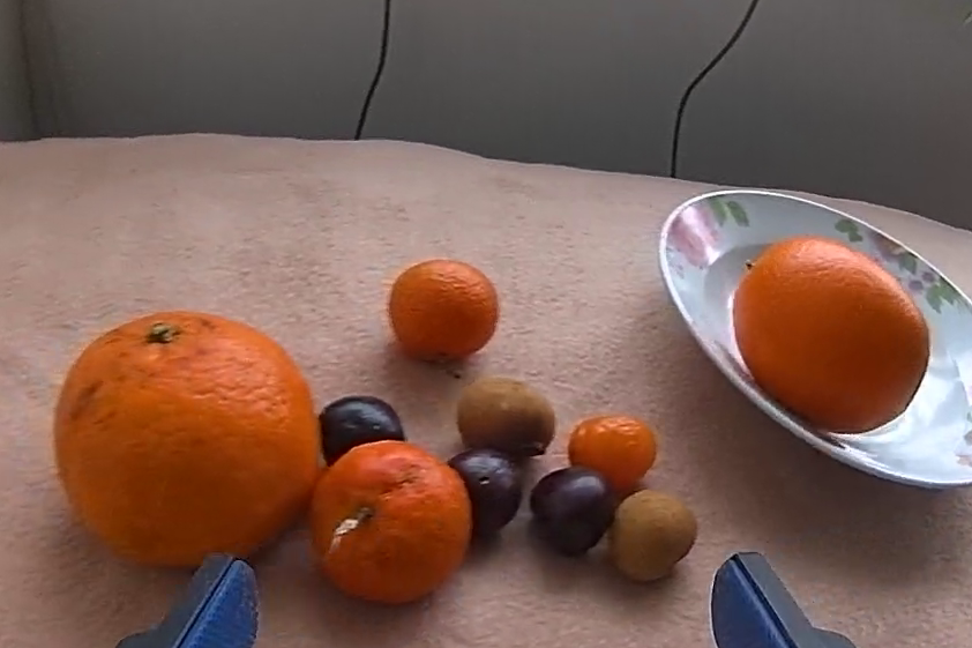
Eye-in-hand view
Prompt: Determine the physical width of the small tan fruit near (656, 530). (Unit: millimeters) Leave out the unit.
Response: 26

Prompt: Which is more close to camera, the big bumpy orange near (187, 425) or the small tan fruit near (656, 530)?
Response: big bumpy orange

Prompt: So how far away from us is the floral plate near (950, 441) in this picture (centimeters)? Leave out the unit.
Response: 23.9

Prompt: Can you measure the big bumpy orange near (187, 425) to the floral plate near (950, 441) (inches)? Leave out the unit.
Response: 10.6

